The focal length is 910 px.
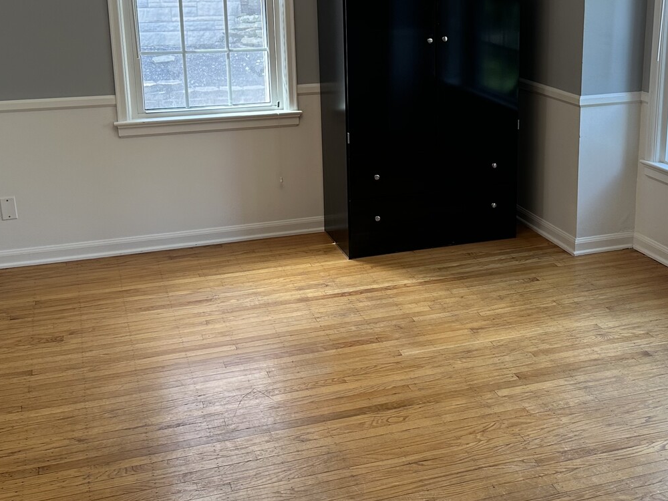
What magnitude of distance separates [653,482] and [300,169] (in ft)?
9.56

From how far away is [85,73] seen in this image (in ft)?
15.6

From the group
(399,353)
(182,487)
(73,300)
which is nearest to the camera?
(182,487)

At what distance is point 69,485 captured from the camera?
302 centimetres

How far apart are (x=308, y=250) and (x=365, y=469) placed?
2165mm

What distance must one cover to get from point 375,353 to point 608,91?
195cm

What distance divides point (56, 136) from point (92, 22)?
0.62m

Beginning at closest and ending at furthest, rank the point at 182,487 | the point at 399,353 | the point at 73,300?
the point at 182,487 → the point at 399,353 → the point at 73,300

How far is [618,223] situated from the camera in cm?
484

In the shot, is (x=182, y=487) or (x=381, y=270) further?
(x=381, y=270)

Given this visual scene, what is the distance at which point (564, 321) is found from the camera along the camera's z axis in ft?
13.1

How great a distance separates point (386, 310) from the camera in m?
4.20

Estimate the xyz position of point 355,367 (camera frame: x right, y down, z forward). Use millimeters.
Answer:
(93, 456, 3671)

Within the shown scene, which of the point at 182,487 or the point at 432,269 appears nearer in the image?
the point at 182,487

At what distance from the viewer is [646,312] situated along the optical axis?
4053 mm

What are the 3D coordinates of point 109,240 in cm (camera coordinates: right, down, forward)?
(-119, -6, 506)

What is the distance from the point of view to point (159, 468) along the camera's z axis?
10.1 feet

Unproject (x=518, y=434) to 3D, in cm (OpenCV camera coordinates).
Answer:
(63, 63, 313)

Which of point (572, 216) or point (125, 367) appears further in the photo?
point (572, 216)

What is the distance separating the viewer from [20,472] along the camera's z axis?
3.11 m

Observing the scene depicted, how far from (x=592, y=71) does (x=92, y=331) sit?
2.71 meters

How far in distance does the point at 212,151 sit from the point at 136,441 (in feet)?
7.08

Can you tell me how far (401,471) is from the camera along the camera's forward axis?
2.97m
